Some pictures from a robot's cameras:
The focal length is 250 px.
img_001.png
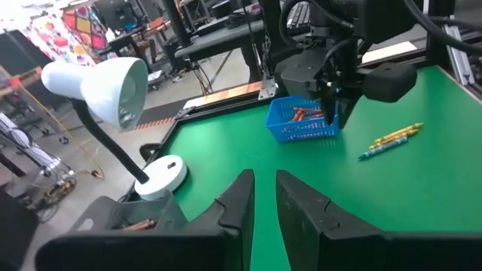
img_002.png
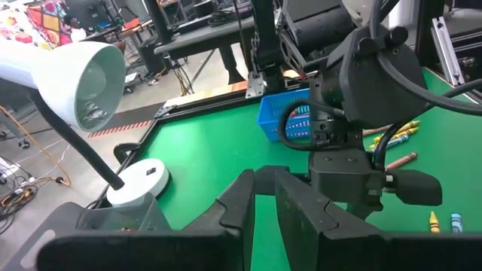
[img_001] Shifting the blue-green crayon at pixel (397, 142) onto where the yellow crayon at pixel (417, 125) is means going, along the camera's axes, 1.8 inches to the right, 1.2 inches up and 0.5 inches forward.
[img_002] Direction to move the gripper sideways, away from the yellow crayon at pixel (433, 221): left.
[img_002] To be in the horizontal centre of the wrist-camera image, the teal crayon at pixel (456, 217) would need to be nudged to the left.
